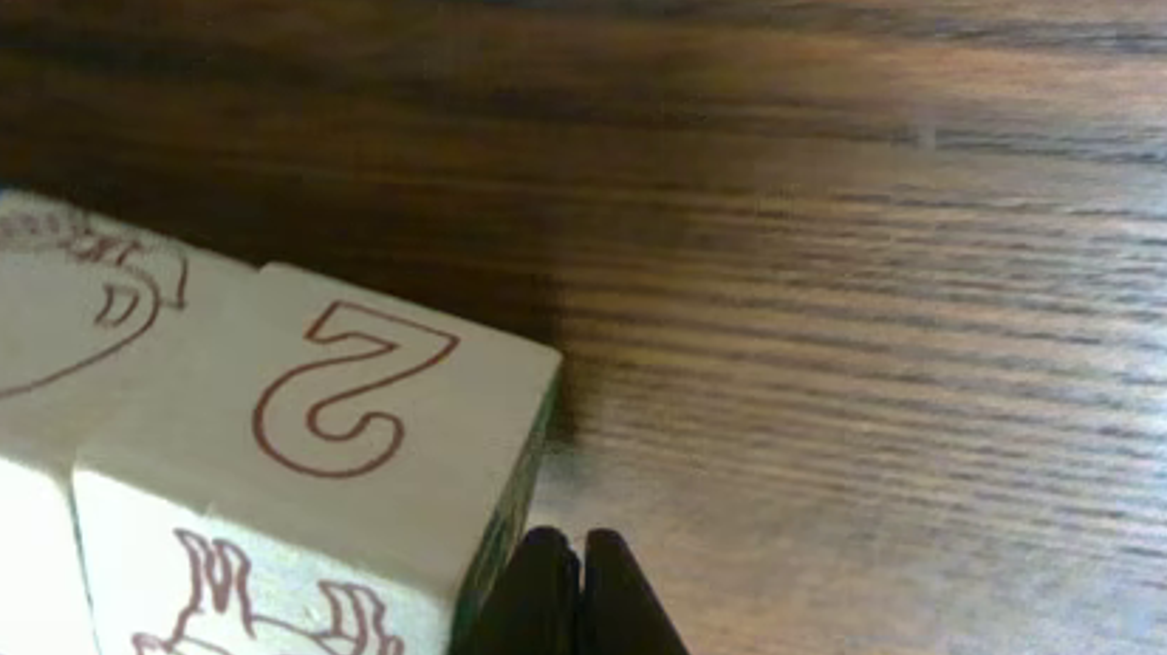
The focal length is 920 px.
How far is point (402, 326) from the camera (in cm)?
8.9
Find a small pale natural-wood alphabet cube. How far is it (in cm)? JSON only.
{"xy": [306, 475], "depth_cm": 7.4}
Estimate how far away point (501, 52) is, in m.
0.081
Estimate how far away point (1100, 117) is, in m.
0.069
